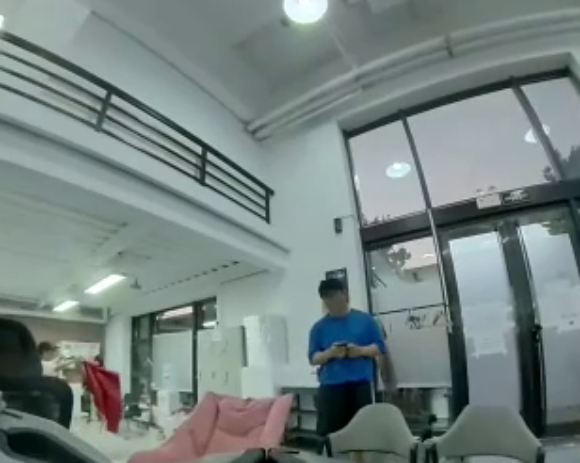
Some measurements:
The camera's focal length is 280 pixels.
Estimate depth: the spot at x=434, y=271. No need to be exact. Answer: approximately 318 cm
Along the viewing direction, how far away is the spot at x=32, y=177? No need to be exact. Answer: approximately 165 cm
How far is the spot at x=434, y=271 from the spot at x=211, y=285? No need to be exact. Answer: approximately 327 cm
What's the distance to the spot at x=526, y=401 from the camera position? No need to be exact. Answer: approximately 220 cm
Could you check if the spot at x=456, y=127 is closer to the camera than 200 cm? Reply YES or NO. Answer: NO
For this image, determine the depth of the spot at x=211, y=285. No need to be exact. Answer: approximately 448 cm
